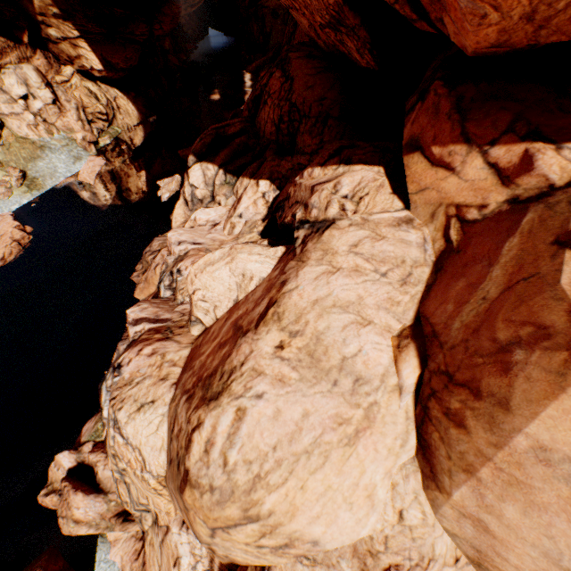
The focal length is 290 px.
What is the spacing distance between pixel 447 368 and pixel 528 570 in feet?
7.95

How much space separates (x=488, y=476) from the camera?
142 inches

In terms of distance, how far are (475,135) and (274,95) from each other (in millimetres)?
10771

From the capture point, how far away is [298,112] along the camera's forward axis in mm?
12773

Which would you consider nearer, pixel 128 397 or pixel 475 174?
pixel 475 174

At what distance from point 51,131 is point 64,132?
96 cm

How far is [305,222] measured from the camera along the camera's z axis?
741cm

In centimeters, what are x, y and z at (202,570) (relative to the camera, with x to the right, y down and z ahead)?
(-163, 563, 564)

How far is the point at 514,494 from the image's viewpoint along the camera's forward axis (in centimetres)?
342

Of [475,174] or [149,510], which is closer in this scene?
[475,174]

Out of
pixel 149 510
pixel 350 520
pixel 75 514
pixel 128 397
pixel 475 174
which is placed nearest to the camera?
pixel 350 520

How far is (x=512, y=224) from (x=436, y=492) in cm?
442

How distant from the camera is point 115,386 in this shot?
6910mm

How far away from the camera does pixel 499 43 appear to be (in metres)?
5.20

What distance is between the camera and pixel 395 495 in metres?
4.34

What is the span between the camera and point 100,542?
9.98 metres

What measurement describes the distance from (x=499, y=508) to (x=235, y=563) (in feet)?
12.9

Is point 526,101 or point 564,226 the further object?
point 526,101

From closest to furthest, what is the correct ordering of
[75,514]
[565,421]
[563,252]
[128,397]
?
1. [565,421]
2. [563,252]
3. [128,397]
4. [75,514]

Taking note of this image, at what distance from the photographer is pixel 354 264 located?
5820 mm

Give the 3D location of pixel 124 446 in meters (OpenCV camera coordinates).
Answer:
(-3.57, 3.57, 6.34)

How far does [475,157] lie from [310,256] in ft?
12.7

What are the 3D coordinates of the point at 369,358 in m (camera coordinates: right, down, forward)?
(1.47, 1.27, 4.98)
